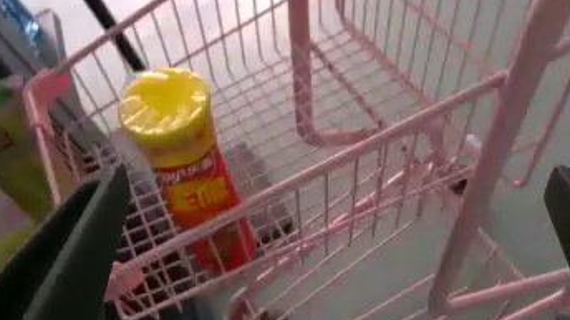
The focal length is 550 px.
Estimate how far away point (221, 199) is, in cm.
46.9
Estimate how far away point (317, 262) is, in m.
1.142
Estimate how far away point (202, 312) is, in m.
1.097
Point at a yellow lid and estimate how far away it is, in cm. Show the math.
Location: (164, 106)
Endpoints: (120, 107), (209, 107)
Size in the image = 209 − 120 = 89 px
Physical size ≈ 6.8 cm
Depth = focal length × physical size / size in the image = 550 × 6.8 / 89 = 42.0 cm
